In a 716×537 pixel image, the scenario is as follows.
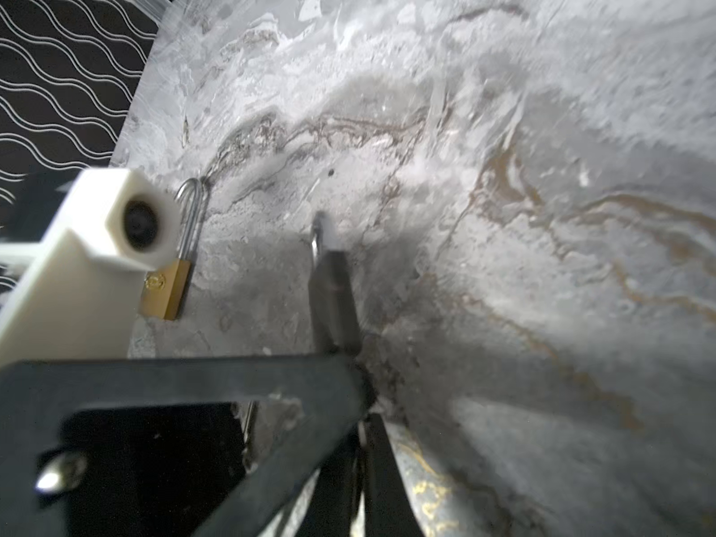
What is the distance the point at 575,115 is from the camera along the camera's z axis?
10.6 centimetres

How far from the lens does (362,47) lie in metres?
0.184

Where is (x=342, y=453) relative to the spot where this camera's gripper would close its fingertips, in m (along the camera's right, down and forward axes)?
(-0.003, -0.005, -0.020)

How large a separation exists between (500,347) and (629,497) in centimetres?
4.4

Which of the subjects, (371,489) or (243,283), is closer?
(371,489)

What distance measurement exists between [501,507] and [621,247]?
3.24 inches

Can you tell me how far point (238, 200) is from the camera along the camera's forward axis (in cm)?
22.7

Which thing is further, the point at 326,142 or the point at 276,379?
the point at 326,142

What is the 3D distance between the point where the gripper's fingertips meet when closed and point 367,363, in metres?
0.038

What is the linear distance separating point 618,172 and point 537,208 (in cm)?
2.4

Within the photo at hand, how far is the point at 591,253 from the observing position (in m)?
0.094

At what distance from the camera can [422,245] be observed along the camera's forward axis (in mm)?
129

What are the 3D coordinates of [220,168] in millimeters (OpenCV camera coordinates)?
(-119, -82, 258)

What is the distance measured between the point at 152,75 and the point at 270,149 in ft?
1.396

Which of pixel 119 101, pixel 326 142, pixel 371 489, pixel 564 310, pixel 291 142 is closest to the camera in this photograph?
pixel 371 489

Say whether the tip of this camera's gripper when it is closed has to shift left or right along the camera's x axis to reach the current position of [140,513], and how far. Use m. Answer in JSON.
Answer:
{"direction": "left", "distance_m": 0.051}

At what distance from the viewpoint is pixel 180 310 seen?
23.8cm

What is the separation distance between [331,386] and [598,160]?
0.108 metres

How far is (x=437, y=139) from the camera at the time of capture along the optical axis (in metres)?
0.137

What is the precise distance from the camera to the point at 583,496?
8.4 centimetres

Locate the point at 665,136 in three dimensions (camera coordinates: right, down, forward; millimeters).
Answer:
(93, -38, 90)

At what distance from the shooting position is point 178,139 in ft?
1.101

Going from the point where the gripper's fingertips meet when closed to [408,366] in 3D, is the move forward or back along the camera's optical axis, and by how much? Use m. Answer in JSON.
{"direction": "forward", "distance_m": 0.025}

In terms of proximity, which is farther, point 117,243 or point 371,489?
point 117,243

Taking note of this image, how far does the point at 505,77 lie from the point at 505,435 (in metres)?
0.129

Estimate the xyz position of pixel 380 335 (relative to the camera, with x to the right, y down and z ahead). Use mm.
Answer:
(10, 27, 131)

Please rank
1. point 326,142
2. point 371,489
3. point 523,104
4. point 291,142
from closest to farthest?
point 371,489 < point 523,104 < point 326,142 < point 291,142
